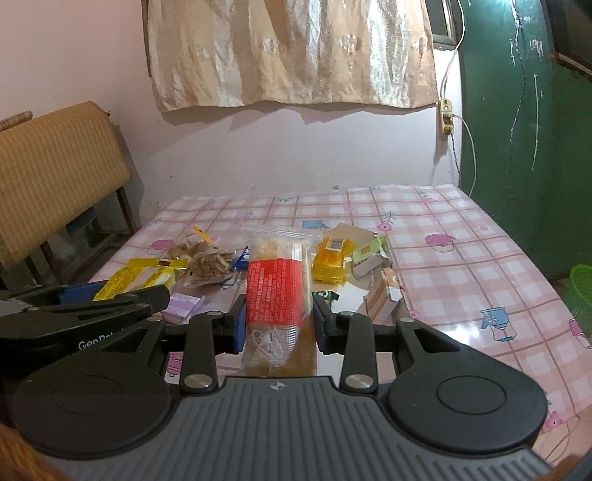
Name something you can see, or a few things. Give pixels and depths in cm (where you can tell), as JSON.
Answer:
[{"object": "table", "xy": [463, 259], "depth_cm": 40.3}, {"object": "green basket", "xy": [581, 292]}, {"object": "red label", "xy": [278, 292], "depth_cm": 13.1}]

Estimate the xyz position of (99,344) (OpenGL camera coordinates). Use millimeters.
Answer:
(-54, -33, -64)

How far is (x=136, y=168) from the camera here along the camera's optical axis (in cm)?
126.1

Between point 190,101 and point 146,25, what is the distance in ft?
1.63

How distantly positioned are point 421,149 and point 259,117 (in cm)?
73.8

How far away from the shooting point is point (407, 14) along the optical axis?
0.77 meters

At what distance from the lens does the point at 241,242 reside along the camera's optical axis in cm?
55.2

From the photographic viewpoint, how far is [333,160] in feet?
3.82

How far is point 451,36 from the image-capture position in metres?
0.79

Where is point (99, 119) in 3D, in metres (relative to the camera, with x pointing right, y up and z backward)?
(-0.795, 0.500, -0.935)

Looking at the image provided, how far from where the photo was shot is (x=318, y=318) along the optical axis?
0.11 m

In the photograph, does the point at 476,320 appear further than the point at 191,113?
No

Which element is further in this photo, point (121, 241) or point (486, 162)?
point (121, 241)

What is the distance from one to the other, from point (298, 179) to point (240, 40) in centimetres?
67.8

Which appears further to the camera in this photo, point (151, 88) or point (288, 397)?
point (151, 88)

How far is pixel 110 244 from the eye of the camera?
1.33 m

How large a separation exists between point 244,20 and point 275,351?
3.958ft

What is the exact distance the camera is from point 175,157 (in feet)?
3.99
